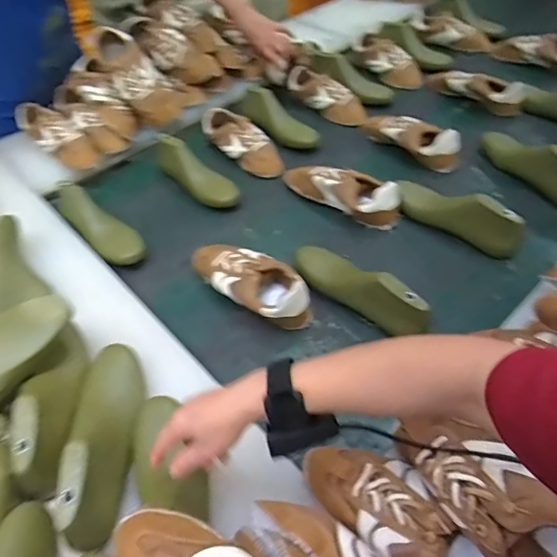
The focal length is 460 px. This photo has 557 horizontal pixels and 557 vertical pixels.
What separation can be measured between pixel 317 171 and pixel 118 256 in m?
0.436

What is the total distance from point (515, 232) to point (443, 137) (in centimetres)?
31.7

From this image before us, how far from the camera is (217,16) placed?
1.225 meters

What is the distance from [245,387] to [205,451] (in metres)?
0.077

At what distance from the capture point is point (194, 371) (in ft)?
2.211

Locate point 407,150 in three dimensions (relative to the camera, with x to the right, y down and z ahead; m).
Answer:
(0.304, -0.303, 1.098)

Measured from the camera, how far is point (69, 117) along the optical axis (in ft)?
3.397

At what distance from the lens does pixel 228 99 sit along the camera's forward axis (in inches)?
45.21

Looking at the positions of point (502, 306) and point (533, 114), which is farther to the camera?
point (533, 114)

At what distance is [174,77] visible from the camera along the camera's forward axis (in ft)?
3.833

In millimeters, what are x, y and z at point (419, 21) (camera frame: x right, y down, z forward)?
(467, -858, 1539)

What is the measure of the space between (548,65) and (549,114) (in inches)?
17.41

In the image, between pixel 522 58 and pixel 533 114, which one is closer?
pixel 533 114

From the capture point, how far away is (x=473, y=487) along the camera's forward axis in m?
0.457

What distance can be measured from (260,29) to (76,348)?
0.910 metres

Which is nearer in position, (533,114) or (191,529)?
(191,529)

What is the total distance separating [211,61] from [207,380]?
805 millimetres

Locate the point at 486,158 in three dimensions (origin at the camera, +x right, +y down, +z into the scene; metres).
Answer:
(0.508, -0.294, 1.151)

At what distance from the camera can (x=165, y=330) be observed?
718mm

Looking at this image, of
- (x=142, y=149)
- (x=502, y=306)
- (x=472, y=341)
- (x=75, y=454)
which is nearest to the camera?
(x=472, y=341)

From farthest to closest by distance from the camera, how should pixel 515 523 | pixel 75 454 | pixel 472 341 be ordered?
pixel 75 454 > pixel 515 523 > pixel 472 341

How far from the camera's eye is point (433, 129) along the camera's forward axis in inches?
41.98

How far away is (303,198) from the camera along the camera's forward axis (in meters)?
0.980
